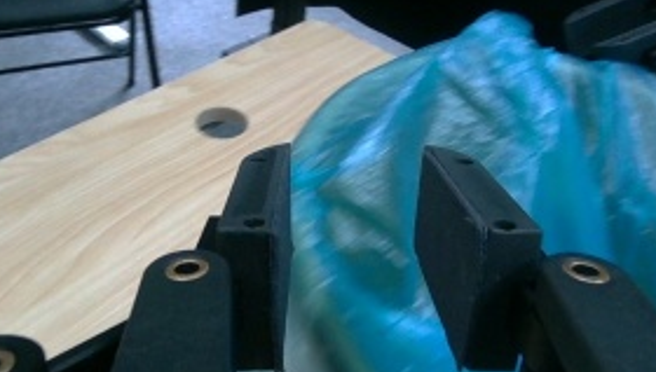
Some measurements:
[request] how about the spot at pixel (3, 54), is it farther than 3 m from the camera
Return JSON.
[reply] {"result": false}
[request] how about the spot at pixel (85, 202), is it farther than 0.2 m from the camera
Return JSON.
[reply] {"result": true}
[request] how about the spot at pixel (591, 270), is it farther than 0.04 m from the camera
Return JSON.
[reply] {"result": true}
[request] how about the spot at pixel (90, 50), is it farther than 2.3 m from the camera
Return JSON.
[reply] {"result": false}
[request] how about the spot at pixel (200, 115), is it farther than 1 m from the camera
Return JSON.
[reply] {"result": false}
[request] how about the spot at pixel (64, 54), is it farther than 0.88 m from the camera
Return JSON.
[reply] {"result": true}
